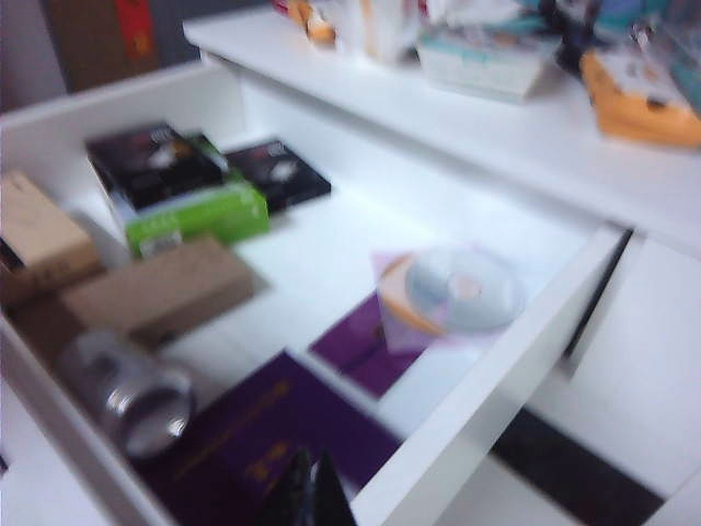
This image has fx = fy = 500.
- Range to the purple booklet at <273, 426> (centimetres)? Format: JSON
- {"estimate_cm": 35.8}
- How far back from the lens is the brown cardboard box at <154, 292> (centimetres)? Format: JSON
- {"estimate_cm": 44.5}
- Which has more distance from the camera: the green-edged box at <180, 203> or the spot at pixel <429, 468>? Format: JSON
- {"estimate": "green-edged box at <180, 203>"}
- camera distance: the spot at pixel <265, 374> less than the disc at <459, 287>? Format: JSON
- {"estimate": true}
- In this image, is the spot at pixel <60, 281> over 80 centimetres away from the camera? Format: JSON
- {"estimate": false}
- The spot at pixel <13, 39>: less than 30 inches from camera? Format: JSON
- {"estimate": false}
